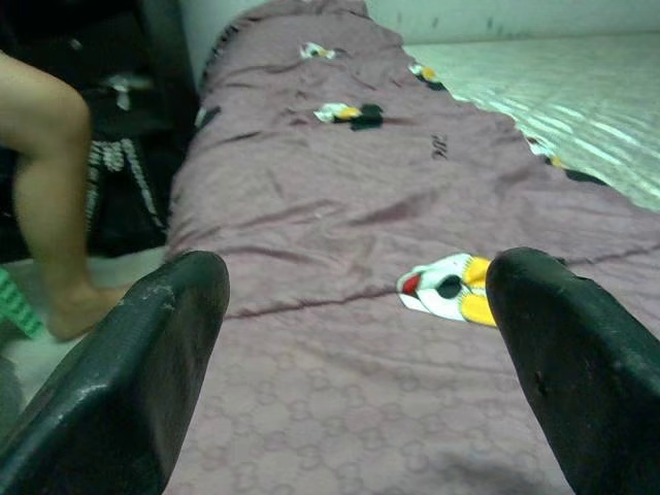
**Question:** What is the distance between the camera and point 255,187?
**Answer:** roughly 52.2 centimetres

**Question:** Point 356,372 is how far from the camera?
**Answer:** roughly 26.5 centimetres

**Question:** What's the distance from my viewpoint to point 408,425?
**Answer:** roughly 22.2 centimetres

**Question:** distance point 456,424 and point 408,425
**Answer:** roughly 2.5 centimetres

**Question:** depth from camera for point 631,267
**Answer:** roughly 33.4 centimetres

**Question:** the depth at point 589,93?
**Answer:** roughly 86.4 centimetres

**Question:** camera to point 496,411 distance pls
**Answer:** roughly 22.3 centimetres

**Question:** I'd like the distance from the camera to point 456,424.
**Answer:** roughly 22.0 centimetres

